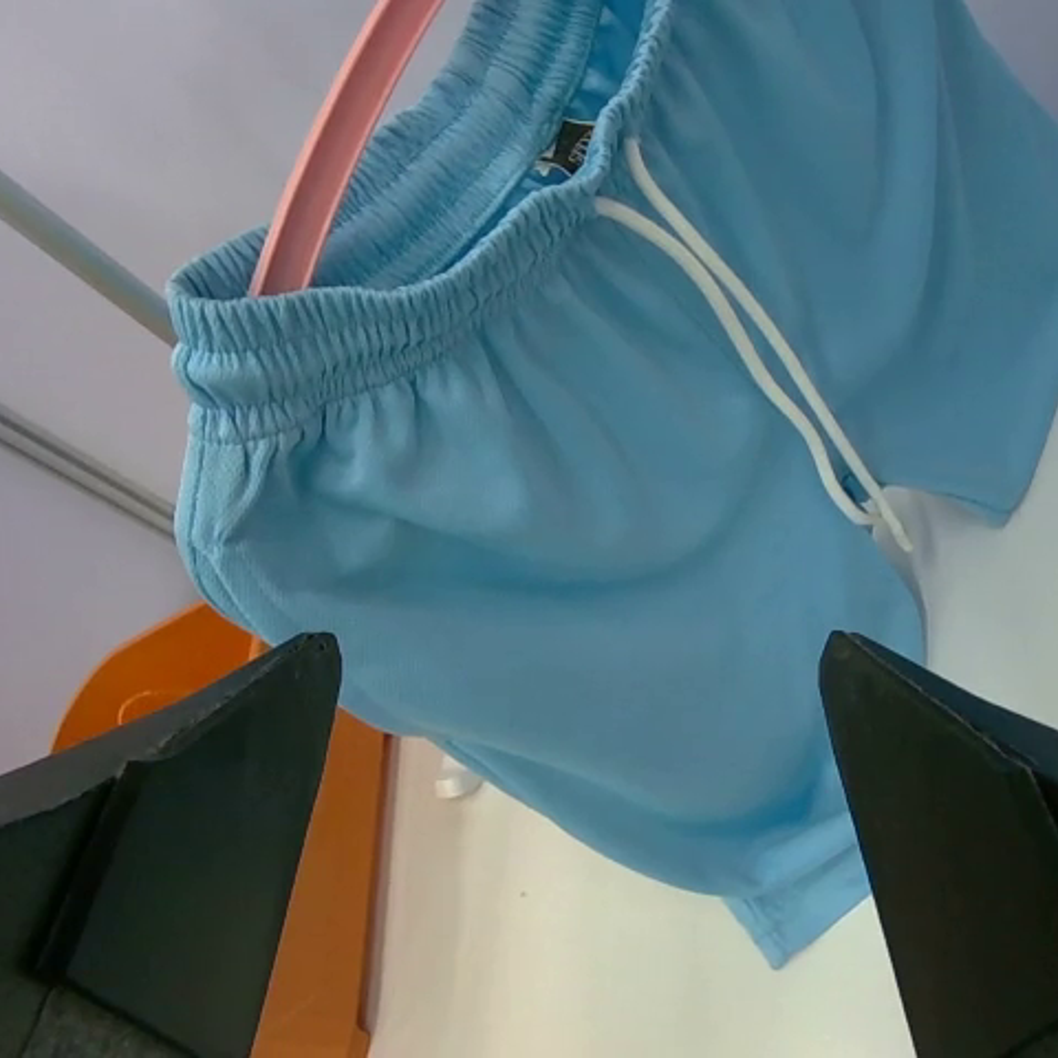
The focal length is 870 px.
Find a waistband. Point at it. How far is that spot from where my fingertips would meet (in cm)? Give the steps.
Where the fingertips would meet: pixel (576, 651), depth ≈ 14.9 cm
Waistband: pixel (281, 353), depth ≈ 25.1 cm
Forward = object depth - fingertip depth = 25.1 - 14.9 = 10.2 cm
Right of the fingertips ≈ -8.7 cm
Down from the fingertips ≈ -7.3 cm
Total distance = √(forward² + right² + down²) = √(10.2² + (-8.7)² + (-7.3)²) = 15.3 cm
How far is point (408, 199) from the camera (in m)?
0.286
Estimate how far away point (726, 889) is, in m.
0.459
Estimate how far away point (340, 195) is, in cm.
26.8
